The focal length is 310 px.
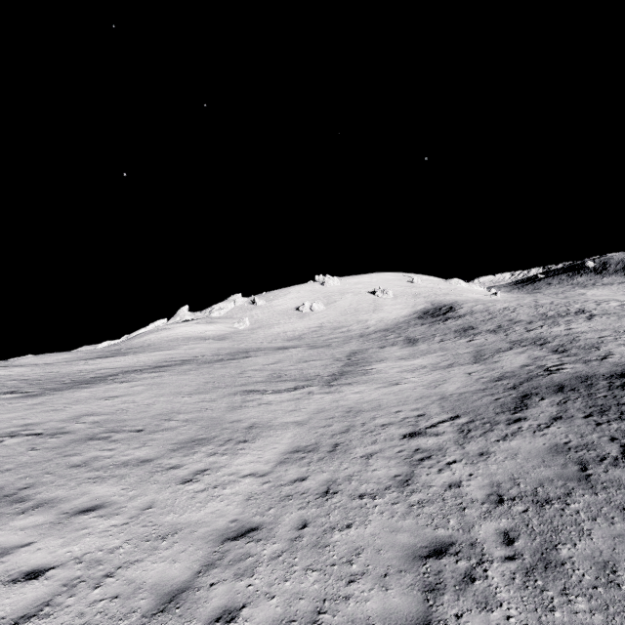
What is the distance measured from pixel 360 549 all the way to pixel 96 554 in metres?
5.50

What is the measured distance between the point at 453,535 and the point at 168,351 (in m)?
44.9

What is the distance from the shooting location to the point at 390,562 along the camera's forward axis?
227 inches

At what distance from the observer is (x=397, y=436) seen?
1135 cm

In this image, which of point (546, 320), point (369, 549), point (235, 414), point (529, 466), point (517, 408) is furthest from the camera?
point (546, 320)

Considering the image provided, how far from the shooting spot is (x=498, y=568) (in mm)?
5398

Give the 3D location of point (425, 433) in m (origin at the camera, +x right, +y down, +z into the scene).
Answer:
(4.11, 4.39, 11.38)

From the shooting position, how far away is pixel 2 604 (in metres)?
5.44

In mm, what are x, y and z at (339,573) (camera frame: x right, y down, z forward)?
(485, 4715, 5641)

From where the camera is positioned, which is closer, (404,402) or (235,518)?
(235,518)

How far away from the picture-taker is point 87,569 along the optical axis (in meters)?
6.14

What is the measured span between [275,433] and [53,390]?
18.4 metres

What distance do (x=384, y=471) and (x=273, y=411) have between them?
7309mm

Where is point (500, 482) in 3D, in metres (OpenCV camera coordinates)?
(4.72, 4.28, 7.85)

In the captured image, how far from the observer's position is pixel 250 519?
7449 mm

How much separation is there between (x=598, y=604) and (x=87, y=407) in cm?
2006

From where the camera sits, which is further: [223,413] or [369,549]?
[223,413]

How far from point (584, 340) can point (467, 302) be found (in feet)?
166

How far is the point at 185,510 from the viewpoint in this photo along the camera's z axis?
25.9 feet

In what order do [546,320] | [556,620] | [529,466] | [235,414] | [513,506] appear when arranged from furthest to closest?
[546,320] > [235,414] > [529,466] > [513,506] > [556,620]

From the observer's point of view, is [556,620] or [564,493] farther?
[564,493]

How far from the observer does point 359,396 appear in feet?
54.9

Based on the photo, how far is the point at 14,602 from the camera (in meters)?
5.48
